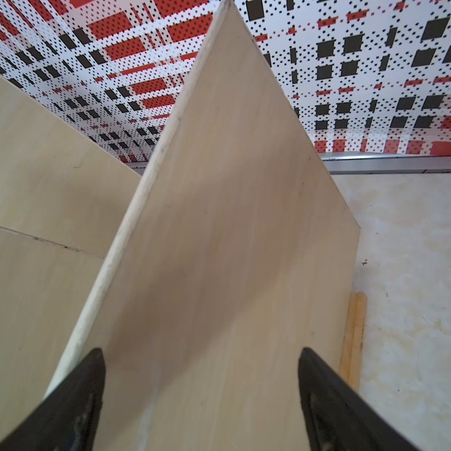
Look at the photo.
The pale plywood board at pixel 223,282 — how far ahead of the fingertips along the approach axis in cm? No need to be exact.
=> 6
Operator question: is the pale plywood board at pixel 223,282 to the gripper's left in this view?
=> No.
